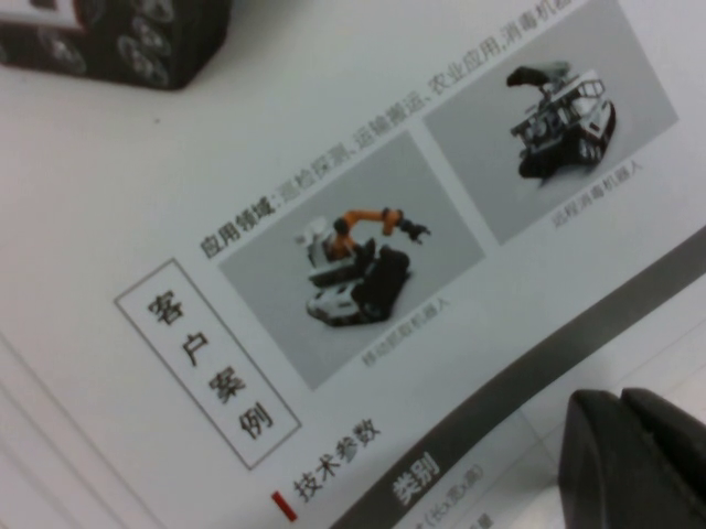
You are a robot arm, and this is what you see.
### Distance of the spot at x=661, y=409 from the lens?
102 millimeters.

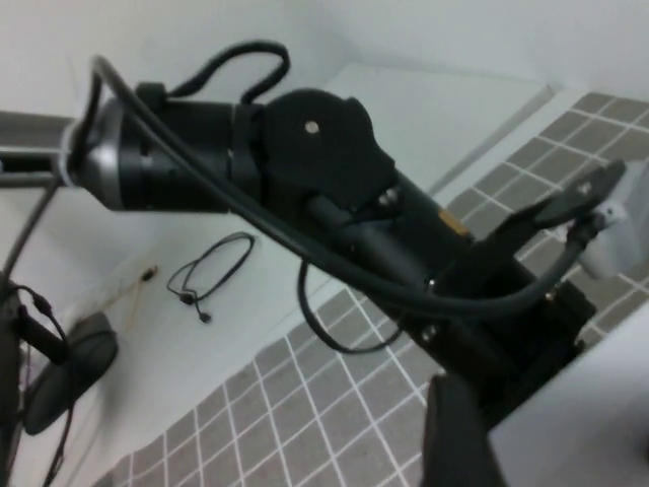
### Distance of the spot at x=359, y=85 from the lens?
1064 millimeters.

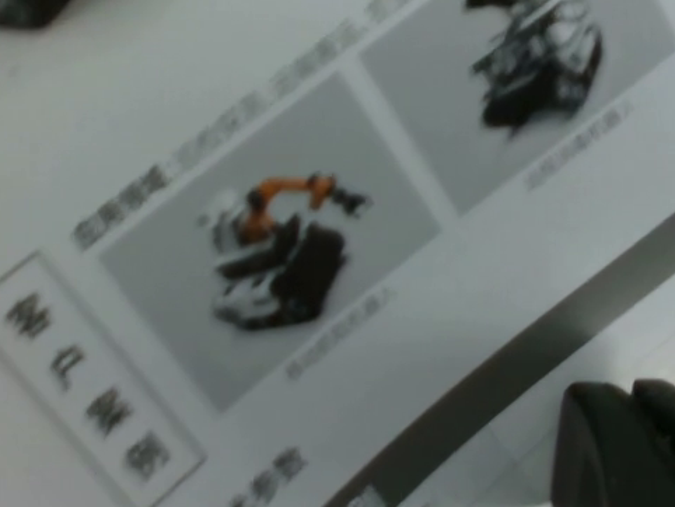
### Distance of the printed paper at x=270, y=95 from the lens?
105 millimeters.

